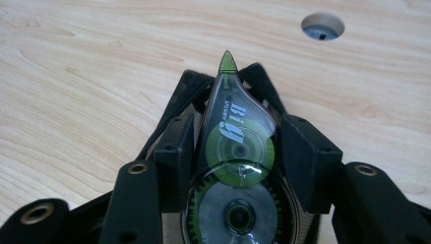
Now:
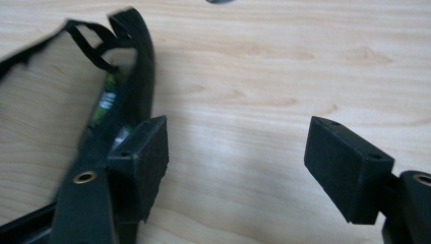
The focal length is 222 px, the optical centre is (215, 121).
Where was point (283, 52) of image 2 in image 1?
[404, 120]
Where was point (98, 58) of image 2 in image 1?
[200, 101]
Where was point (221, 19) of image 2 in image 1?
[325, 62]
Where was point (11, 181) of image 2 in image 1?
hidden
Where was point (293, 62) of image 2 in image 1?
[418, 136]
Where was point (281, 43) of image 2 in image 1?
[400, 106]
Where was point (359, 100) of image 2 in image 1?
out of view
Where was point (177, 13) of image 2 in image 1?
[272, 45]
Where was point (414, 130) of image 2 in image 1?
out of view
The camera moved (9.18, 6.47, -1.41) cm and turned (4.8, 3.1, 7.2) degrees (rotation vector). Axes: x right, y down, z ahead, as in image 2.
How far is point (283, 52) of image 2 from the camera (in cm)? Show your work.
In image 1: (404, 120)
Lens distortion: small
With the camera's turn undone = (404, 120) rotated by (-4.8, -3.1, -7.2) degrees = (384, 116)
Parallax in x = 384 - 283 = 101 px
Pixels from centre = 384 - 215 = 169 px
Depth = (focal length * move right - pixels from centre * move ahead) / parallax = (222 * 9.18 - 169 * (-1.41)) / 101 = (2037.96 - (-238.29)) / 101 = 2276.25 / 101 = 22.5 cm
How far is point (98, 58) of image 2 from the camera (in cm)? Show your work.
In image 1: (200, 101)
Lens distortion: small
With the camera's turn undone = (200, 101) rotated by (-4.8, -3.1, -7.2) degrees = (187, 122)
Parallax in x = 187 - 98 = 89 px
Pixels from centre = 187 - 215 = -28 px
Depth = (focal length * move right - pixels from centre * move ahead) / parallax = (222 * 9.18 - (-28) * (-1.41)) / 89 = (2037.96 - 39.48) / 89 = 1998.48 / 89 = 22.5 cm
